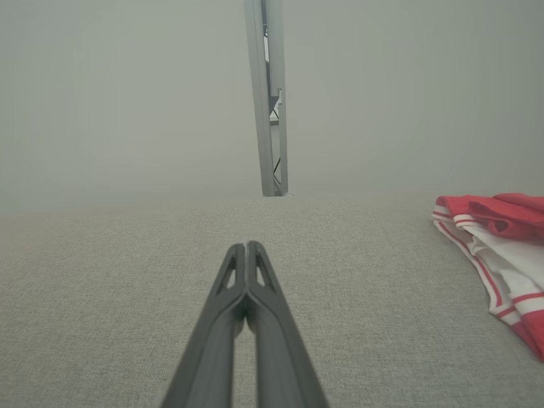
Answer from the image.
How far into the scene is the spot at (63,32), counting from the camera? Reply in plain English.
The depth is 61.4 cm.

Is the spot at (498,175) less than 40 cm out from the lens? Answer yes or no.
no

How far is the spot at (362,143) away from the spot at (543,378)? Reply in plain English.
Best guess: 59.5 cm.

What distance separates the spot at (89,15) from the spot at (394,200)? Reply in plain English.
About 73.6 cm.

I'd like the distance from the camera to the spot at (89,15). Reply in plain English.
Its depth is about 60.3 cm.

